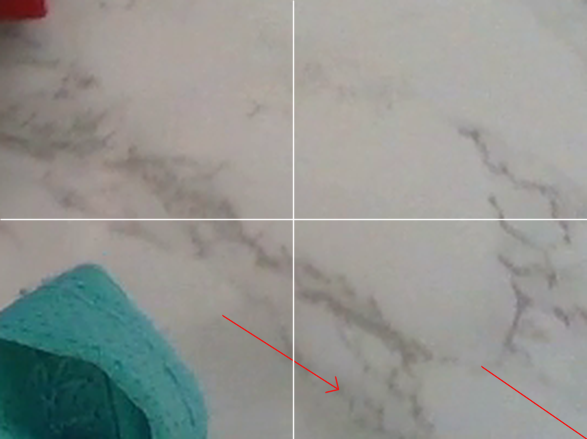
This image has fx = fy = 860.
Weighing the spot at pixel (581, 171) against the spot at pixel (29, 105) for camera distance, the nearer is the spot at pixel (29, 105).
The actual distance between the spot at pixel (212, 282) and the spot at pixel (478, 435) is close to 7.2 centimetres.
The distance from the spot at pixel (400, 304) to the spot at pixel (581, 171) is 5.4 centimetres.
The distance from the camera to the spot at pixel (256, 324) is 19.5 centimetres.
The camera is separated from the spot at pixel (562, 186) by 21.7 centimetres.
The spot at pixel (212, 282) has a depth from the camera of 19.3 centimetres.
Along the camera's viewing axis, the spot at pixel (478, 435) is 20.6 centimetres out.
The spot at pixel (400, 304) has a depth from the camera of 20.4 centimetres.
